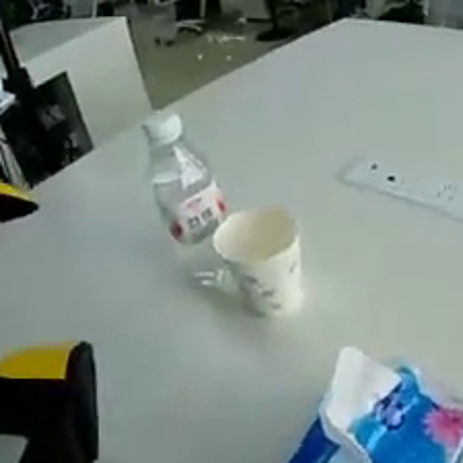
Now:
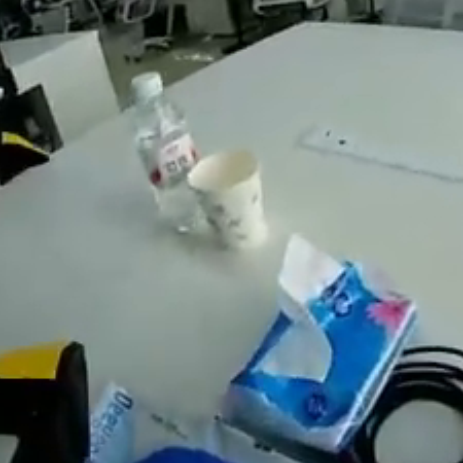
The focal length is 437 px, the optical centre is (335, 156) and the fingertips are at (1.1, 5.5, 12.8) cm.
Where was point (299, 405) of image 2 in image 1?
out of view
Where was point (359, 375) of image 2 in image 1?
out of view
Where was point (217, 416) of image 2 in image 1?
out of view
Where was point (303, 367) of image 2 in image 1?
out of view
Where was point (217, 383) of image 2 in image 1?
out of view
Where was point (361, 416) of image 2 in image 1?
out of view
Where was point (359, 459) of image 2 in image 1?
out of view
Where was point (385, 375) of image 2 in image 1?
out of view
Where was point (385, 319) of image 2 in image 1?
[444, 436]
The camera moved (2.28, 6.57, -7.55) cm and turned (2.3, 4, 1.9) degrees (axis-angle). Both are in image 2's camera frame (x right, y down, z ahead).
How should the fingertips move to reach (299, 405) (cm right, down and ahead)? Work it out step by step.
Same point in image 1: out of view, so can't triangulate
Depth by eye ~ 23.5 cm
Right of the camera ~ -2.2 cm
Down from the camera ~ 15.2 cm
From the fingertips = (right, down, depth) - fingertips = (-2.2, 15.2, 23.5) - (1.1, 5.5, 12.8) = (-3.3, 9.7, 10.7) cm
Would closing now pinch that exact spot? no
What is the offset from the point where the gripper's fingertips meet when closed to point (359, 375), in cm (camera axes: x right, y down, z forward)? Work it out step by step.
Same point in image 1: out of view, so can't triangulate
Depth by eye ~ 25.7 cm
Right of the camera ~ 1.5 cm
Down from the camera ~ 14.2 cm
From the fingertips = (right, down, depth) - fingertips = (1.5, 14.2, 25.7) - (1.1, 5.5, 12.8) = (0.4, 8.7, 12.9) cm
Would closing now pinch that exact spot? no
